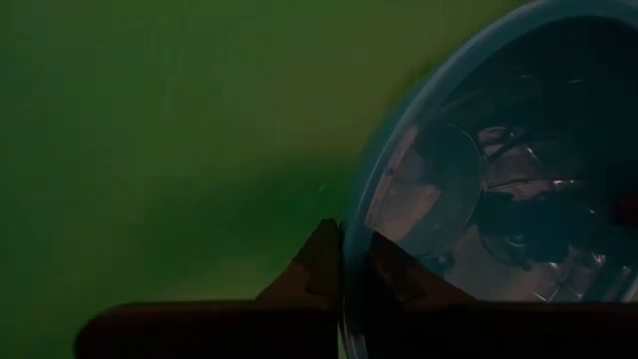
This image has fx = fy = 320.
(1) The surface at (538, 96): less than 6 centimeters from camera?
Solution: no
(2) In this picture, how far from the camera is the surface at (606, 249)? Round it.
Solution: 15 centimeters
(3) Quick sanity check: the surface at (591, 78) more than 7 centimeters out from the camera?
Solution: yes
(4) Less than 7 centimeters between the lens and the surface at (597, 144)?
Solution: no
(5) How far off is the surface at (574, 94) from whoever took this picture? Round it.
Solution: 12 centimeters
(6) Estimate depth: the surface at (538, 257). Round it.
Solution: 15 centimeters
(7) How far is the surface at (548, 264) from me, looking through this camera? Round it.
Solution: 15 centimeters
